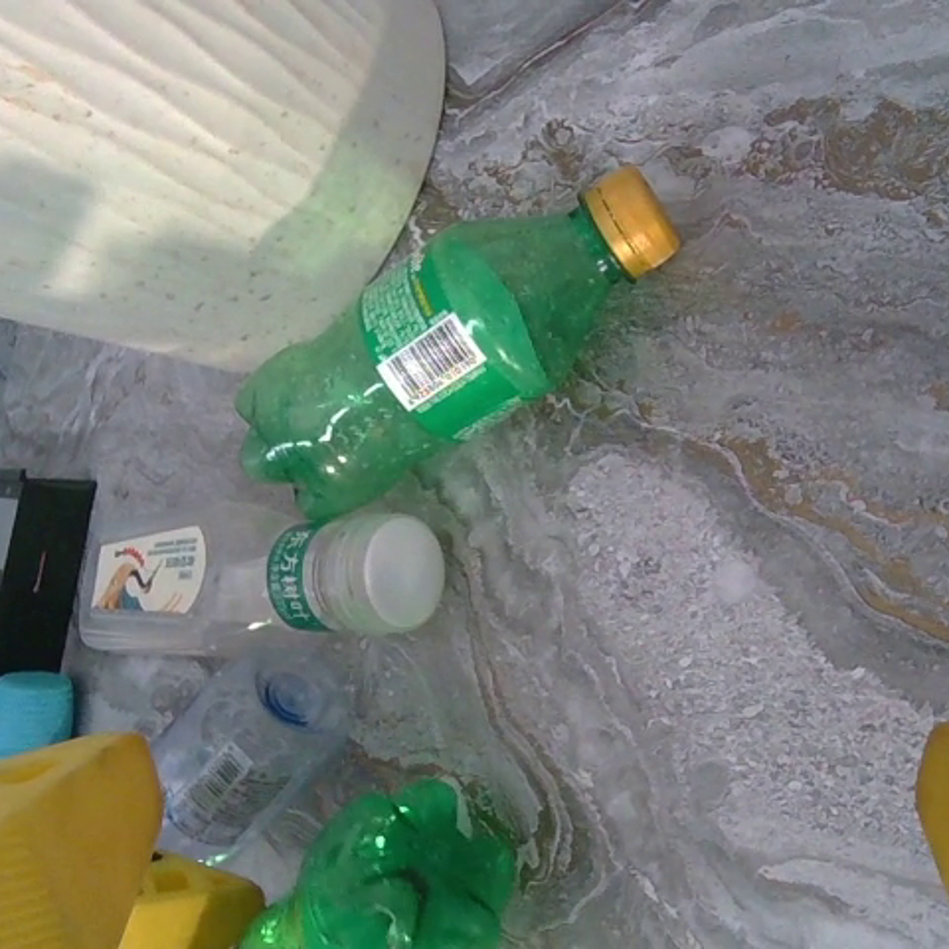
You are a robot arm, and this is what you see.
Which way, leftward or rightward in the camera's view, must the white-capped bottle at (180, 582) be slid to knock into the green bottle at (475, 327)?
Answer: Rightward.
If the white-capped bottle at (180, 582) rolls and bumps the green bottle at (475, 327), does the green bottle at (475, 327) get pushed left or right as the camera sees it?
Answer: Right.
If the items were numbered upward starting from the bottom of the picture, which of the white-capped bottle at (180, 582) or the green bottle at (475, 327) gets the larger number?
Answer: The green bottle.
